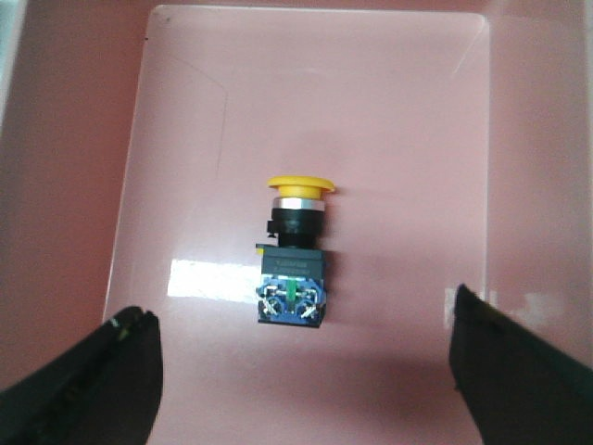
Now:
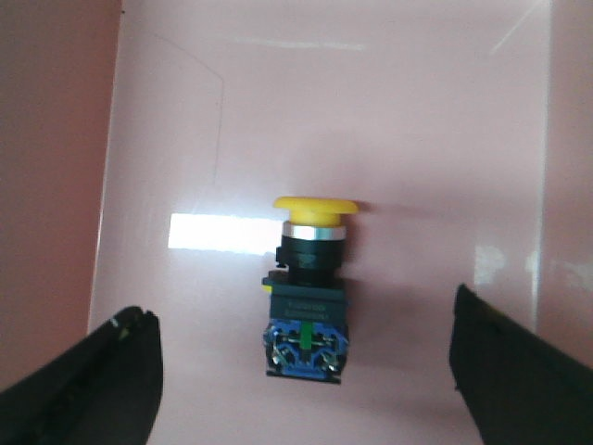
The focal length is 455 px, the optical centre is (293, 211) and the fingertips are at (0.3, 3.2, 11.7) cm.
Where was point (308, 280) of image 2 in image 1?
[294, 243]
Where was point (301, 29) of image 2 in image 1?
[294, 51]
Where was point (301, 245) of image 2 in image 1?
[288, 213]
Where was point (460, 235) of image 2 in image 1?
[421, 213]
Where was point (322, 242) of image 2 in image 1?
[305, 211]
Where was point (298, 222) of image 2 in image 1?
[286, 195]
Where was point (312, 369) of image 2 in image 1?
[296, 316]
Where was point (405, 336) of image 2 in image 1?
[376, 299]
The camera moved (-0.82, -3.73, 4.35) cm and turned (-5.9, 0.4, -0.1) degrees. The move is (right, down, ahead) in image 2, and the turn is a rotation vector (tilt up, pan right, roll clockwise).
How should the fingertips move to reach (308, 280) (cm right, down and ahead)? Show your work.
Same point in image 1: (294, 243)
Lens distortion: small
Without the rotation = (294, 243) rotated by (5.9, -0.4, 0.1) degrees = (291, 196)
Shift in y = 196 - 280 = -84 px
Pixels from centre = 196 - 211 = -15 px
Depth = (focal length * move down - pixels from centre * move ahead) / shift = (455 * (-3.73) - (-15) * 4.35) / (-84) = (-1697.15 - (-65.25)) / (-84) = -1631.9 / (-84) = 19.4 cm
Right of the camera = (x - centre x) * depth / focal length = (308 - 293) * 19.4 / 455 = 0.6 cm
Down from the camera = (y - centre y) * depth / focal length = (280 - 211) * 19.4 / 455 = 2.9 cm
From the fingertips = (right, down, depth) - fingertips = (0.6, 2.9, 19.4) - (0.3, 3.2, 11.7) = (0.3, -0.3, 7.7) cm
Between the fingers? no
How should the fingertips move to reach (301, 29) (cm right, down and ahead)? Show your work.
Same point in image 1: (294, 51)
Lens distortion: small
Without the rotation = (294, 51) rotated by (5.9, -0.4, 0.1) degrees = (291, -4)
Shift in y = -4 - 29 = -33 px
Pixels from centre = -4 - 211 = -215 px
Depth = (focal length * move down - pixels from centre * move ahead) / shift = (455 * (-3.73) - (-215) * 4.35) / (-33) = (-1697.15 - (-935.25)) / (-33) = -761.9 / (-33) = 23.1 cm
Right of the camera = (x - centre x) * depth / focal length = (301 - 293) * 23.1 / 455 = 0.4 cm
Down from the camera = (y - centre y) * depth / focal length = (29 - 211) * 23.1 / 455 = -9.2 cm
From the fingertips = (right, down, depth) - fingertips = (0.4, -9.2, 23.1) - (0.3, 3.2, 11.7) = (0.1, -12.4, 11.4) cm
Between the fingers? no
